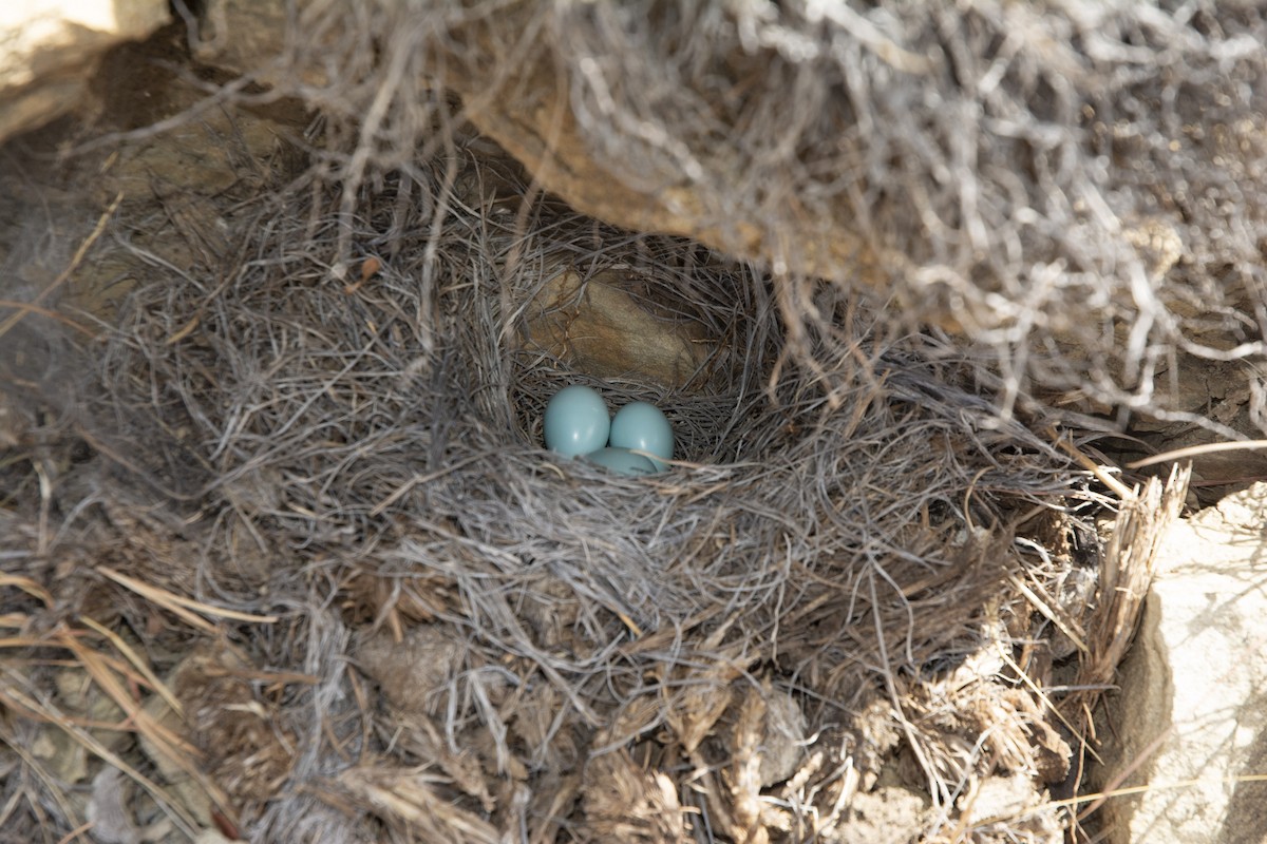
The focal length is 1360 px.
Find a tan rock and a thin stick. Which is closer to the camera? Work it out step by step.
Tan rock: at (613, 330), depth ≈ 38.4 cm
Thin stick: at (183, 602), depth ≈ 29.6 cm
Compare the depths: 29.6 < 38.4
Closer to the camera: thin stick
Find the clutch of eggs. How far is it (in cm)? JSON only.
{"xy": [607, 433], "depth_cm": 36.2}
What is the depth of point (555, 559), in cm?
31.6
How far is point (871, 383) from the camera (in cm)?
32.6
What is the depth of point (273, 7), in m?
0.286
